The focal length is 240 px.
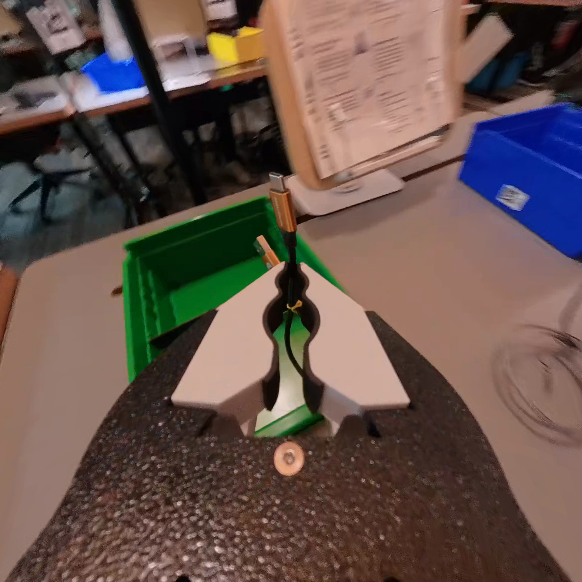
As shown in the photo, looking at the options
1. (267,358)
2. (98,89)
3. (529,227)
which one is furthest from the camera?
(98,89)

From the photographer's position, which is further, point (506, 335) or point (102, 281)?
point (102, 281)

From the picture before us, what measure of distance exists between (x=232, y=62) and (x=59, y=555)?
191.7 centimetres

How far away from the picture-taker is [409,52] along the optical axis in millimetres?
370

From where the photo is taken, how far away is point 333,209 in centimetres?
49.6

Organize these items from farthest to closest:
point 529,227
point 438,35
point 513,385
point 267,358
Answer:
point 529,227 → point 438,35 → point 513,385 → point 267,358

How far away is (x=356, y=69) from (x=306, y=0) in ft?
0.322

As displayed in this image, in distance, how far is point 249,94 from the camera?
4.697ft

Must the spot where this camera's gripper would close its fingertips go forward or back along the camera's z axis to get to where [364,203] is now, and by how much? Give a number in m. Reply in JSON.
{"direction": "forward", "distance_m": 0.354}

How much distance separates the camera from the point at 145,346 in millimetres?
254

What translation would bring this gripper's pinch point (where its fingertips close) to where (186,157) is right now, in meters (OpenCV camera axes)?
(-0.287, -0.353, 0.521)

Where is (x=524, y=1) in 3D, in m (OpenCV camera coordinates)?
(1.995, -2.472, 2.086)

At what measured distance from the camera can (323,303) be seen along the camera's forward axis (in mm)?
101

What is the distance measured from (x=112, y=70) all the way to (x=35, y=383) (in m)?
1.515

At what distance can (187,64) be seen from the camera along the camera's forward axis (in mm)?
1442

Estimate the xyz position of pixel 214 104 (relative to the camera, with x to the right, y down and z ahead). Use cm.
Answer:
(-45.0, -109.8, 143.7)

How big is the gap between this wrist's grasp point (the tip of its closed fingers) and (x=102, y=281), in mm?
435

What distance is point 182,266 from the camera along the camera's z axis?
1.260 feet

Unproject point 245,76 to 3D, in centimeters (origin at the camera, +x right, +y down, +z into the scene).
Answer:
(-23.4, -110.7, 126.0)

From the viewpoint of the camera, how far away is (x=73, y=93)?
1.263m

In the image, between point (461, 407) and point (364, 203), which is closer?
point (461, 407)

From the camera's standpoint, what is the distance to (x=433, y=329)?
0.327 meters

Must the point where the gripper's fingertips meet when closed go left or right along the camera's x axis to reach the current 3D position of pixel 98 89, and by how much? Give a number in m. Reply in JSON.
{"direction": "left", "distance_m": 0.955}

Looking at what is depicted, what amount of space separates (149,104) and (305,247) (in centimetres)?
150.5

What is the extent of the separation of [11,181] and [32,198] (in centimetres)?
54.4

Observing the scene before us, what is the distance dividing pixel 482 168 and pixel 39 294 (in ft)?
2.748

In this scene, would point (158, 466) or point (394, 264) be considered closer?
point (158, 466)
